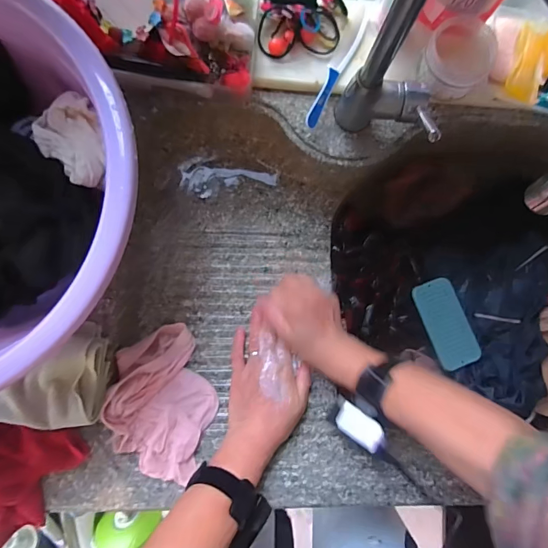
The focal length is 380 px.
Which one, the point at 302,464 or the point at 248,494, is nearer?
the point at 248,494

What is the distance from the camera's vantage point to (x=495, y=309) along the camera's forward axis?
613 mm

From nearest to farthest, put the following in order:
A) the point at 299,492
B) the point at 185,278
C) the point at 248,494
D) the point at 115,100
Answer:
the point at 115,100, the point at 248,494, the point at 299,492, the point at 185,278

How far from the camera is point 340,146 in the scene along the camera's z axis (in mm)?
487

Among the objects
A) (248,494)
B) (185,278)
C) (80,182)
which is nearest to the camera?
(80,182)

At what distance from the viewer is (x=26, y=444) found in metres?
0.480

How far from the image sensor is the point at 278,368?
1.647 feet

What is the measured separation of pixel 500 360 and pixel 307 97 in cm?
49.2

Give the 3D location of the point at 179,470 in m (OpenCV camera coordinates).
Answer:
(-0.109, 0.230, 0.493)

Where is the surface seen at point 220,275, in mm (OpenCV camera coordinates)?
(-75, 0, 562)

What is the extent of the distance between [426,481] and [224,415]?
0.272 meters

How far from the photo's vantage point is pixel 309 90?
48.1 cm

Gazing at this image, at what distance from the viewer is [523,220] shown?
24.73 inches

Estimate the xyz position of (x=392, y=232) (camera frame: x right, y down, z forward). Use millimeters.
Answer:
(200, -70, 628)

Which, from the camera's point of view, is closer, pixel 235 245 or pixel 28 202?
pixel 28 202

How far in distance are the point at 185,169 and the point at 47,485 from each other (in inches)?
16.87

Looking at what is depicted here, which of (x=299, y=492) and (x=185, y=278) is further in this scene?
(x=185, y=278)

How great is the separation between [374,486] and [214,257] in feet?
1.202

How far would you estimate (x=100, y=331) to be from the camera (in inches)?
19.33

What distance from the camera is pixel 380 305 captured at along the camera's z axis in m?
0.621

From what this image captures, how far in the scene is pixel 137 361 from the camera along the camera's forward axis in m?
0.510

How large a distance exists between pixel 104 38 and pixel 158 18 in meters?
0.061

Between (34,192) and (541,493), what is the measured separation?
0.473m
